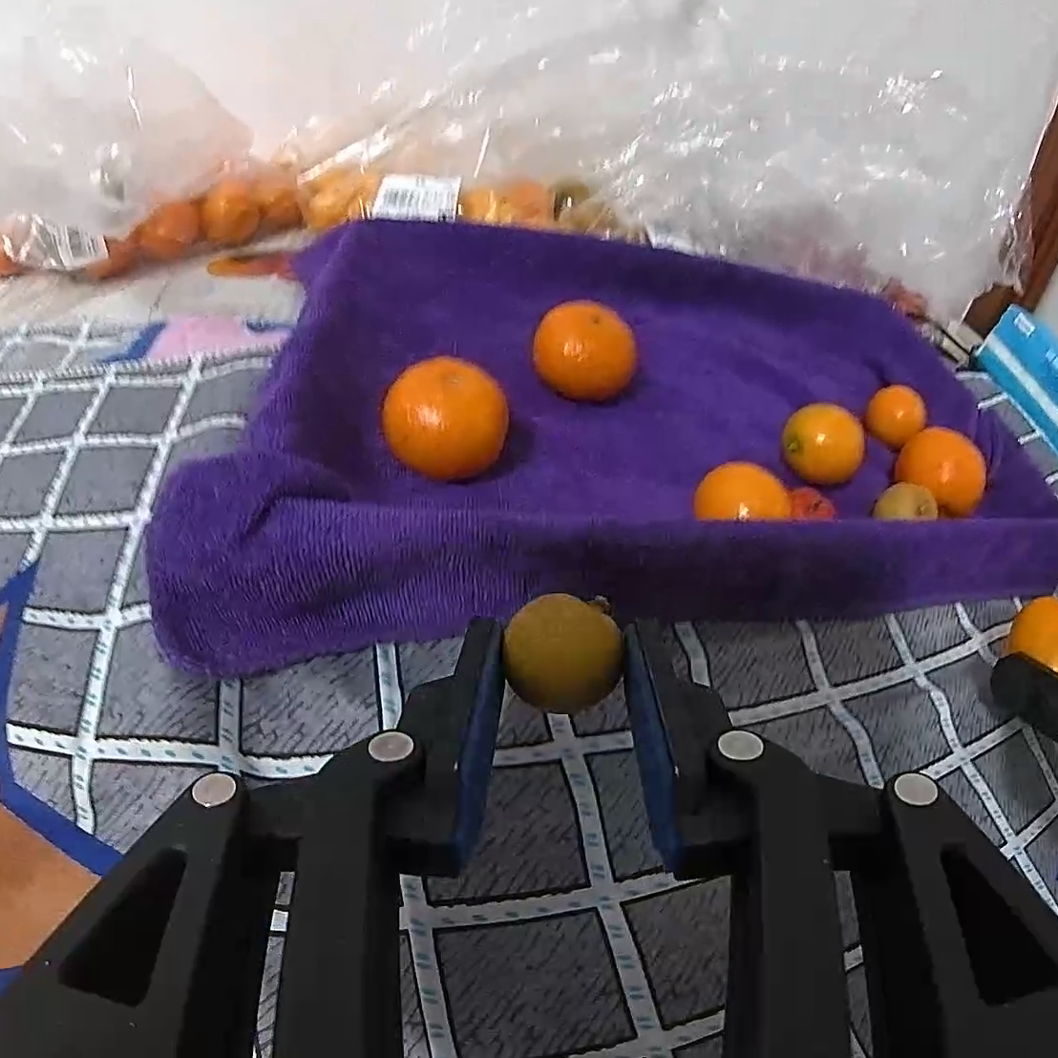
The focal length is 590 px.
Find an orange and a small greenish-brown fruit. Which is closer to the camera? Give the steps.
Orange: pixel (441, 411), depth ~ 17.0 cm
Small greenish-brown fruit: pixel (563, 656), depth ~ 10.9 cm
Comparison: 10.9 < 17.0
Answer: small greenish-brown fruit
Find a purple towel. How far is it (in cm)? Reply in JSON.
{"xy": [298, 544], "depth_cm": 11.9}
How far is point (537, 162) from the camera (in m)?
0.334
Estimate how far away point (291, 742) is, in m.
0.116
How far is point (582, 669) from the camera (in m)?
0.110
